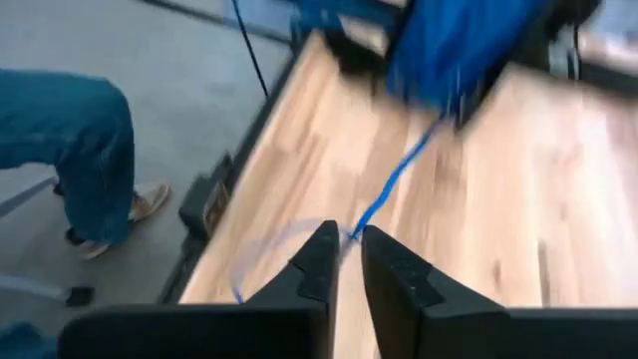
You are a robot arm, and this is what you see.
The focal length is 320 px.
Pick the farther one: the surface at (x=438, y=220) or the surface at (x=256, y=77).
=> the surface at (x=256, y=77)
Can you see whether the surface at (x=582, y=261) or the surface at (x=111, y=14) is farther from the camera?
=> the surface at (x=111, y=14)
Depth to the surface at (x=181, y=264), please. Give it in inches.
=> ~12.7 inches
